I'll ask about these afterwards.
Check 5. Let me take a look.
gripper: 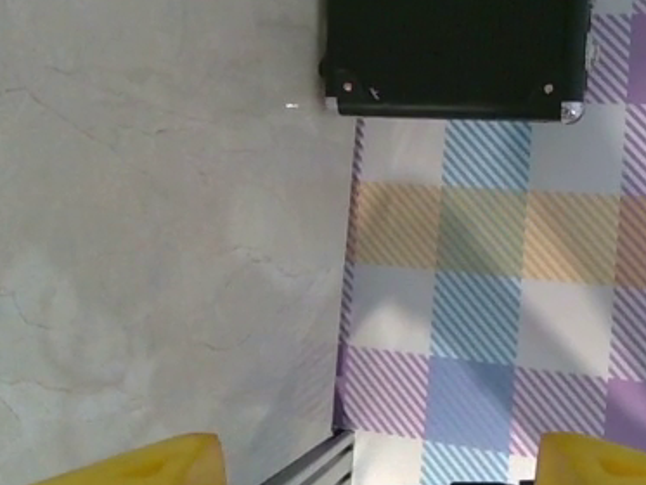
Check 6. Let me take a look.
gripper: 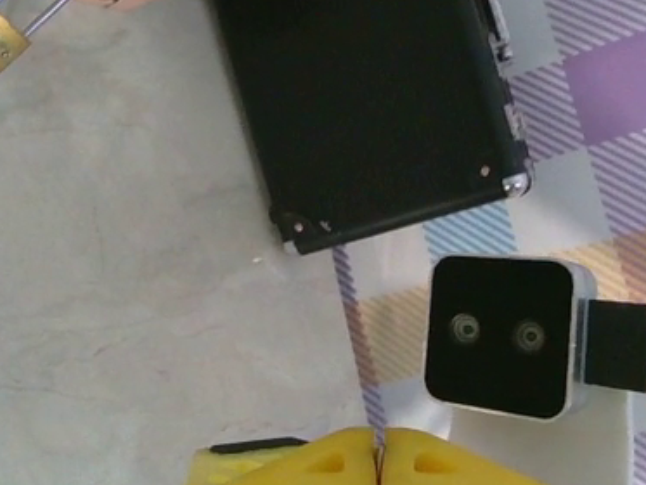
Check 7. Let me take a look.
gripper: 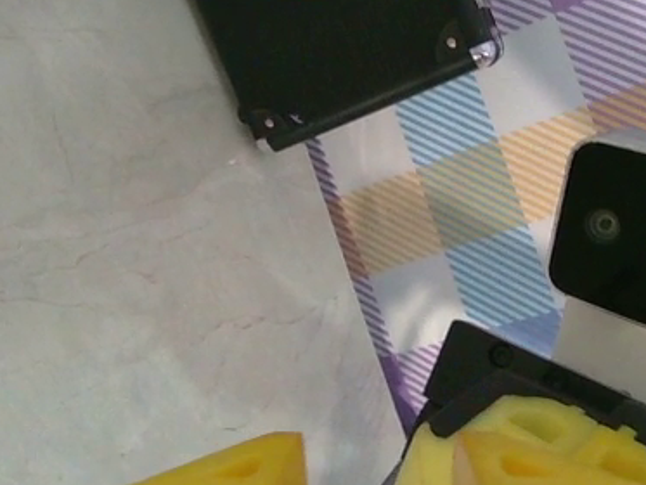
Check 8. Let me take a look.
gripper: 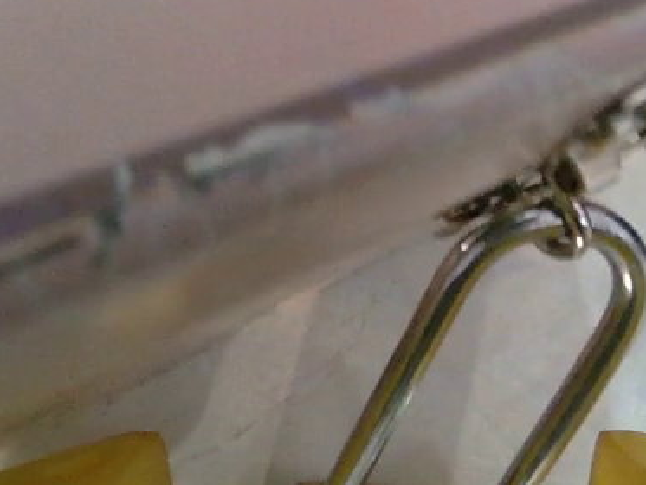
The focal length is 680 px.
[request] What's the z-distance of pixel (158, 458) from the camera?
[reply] Depth: 91 mm.
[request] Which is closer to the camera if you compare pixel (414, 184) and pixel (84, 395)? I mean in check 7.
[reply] Pixel (84, 395) is in front.
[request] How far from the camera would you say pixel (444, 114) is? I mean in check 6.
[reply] It's 489 mm away.
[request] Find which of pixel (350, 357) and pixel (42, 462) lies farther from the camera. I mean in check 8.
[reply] Pixel (350, 357) is deeper.
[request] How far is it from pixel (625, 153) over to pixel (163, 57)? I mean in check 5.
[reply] Estimated: 455 mm.
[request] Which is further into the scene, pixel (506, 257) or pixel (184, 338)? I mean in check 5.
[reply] Pixel (506, 257), it's more distant.
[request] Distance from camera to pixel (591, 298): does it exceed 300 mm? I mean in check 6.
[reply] no
